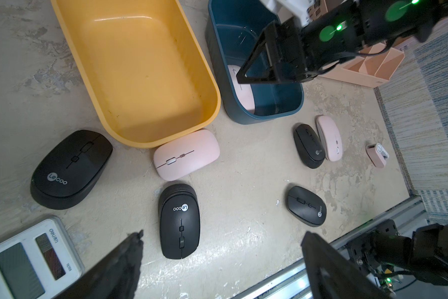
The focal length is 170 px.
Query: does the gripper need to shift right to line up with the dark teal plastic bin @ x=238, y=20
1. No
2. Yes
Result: 2. Yes
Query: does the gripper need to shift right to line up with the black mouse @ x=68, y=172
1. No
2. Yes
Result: 1. No
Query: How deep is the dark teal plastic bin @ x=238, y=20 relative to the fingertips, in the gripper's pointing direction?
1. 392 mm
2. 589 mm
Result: 1. 392 mm
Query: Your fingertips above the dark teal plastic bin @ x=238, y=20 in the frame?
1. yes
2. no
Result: 2. no
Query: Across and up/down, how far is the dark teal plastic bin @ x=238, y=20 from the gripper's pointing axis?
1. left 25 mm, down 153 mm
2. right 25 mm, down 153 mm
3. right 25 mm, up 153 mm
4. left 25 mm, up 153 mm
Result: 3. right 25 mm, up 153 mm
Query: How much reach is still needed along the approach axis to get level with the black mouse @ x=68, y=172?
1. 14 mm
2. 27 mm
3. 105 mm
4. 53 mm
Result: 3. 105 mm
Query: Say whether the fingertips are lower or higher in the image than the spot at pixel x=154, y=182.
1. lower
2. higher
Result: 1. lower
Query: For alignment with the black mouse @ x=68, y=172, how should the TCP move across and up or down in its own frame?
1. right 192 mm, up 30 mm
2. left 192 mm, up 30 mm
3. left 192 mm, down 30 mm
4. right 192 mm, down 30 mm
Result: 3. left 192 mm, down 30 mm
